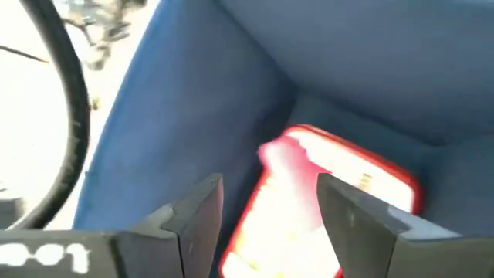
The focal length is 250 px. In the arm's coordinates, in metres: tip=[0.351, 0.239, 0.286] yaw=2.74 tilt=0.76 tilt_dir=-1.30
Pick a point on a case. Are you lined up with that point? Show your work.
Case: pixel (299, 189)
Spot straight below the gripper: (350, 192)
Gap right in the picture ~ -0.054 m
Gap up in the picture ~ 0.003 m
Picture right, in the arm's axes = (cos(yaw), sin(yaw)) = (cos(2.74), sin(2.74)) = (-0.920, 0.391)
Picture up, in the arm's axes = (-sin(yaw), cos(yaw)) = (-0.391, -0.920)
Move = gap right * picture right + gap up * picture up = -0.054 * (-0.920, 0.391) + 0.003 * (-0.391, -0.920) = (0.049, -0.024) m
New position = tip + move = (0.351, 0.239) + (0.049, -0.024) = (0.400, 0.215) m
Length of the move = sqrt(0.049**2 + (-0.024)**2) = 0.055 m
Lined up (within 0.02 m)? 0.055 >= 0.02, so no
